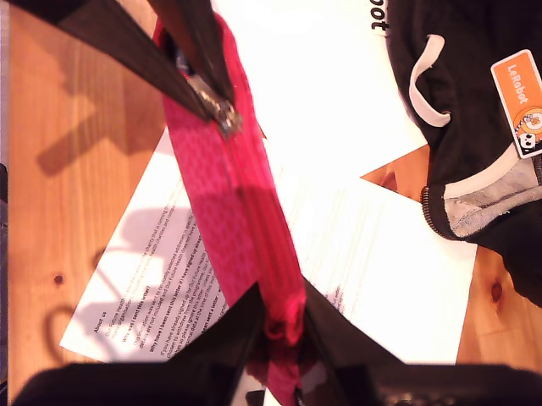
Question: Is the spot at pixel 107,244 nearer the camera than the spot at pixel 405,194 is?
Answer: Yes

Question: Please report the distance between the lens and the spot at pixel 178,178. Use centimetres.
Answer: 31.4 cm

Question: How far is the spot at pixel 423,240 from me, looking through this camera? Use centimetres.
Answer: 34.6 cm

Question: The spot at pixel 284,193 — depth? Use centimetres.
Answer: 32.9 cm

